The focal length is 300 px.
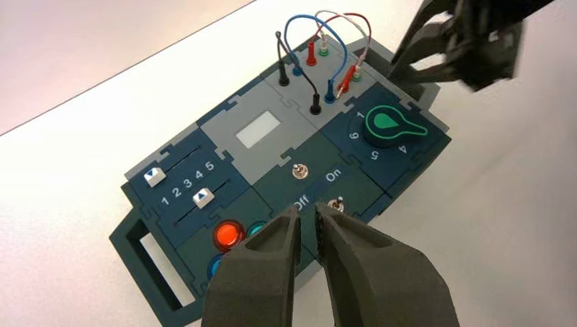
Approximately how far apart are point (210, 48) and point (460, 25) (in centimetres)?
37.1

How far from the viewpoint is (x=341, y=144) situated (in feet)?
1.088

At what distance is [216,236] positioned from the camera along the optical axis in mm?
295

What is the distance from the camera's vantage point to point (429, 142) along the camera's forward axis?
0.325 metres

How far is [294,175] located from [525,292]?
30.0 cm

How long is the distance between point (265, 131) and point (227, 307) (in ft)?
0.939

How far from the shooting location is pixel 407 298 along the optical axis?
0.231 feet

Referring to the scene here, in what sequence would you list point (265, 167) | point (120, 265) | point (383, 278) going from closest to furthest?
point (383, 278) → point (265, 167) → point (120, 265)

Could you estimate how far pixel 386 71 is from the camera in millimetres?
368

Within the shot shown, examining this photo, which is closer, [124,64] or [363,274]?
[363,274]

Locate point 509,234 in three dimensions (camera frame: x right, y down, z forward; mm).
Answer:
(275, 85, 361)

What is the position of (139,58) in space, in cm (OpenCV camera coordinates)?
(-23.2, -16.8, 46.0)

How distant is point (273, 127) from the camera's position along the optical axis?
1.137ft

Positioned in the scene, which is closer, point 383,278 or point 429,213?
point 383,278

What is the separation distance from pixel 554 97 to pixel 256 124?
1.437 ft

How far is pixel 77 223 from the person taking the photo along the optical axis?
38.1 centimetres

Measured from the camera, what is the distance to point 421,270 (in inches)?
3.00

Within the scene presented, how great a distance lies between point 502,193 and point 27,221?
62.2 centimetres

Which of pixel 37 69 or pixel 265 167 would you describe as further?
pixel 37 69

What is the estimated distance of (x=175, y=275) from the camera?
1.089 feet

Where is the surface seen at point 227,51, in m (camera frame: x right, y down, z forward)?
(-0.098, -0.185, 0.478)

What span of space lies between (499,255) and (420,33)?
0.282 m

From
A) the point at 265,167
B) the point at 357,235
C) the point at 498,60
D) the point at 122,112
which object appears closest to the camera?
the point at 357,235
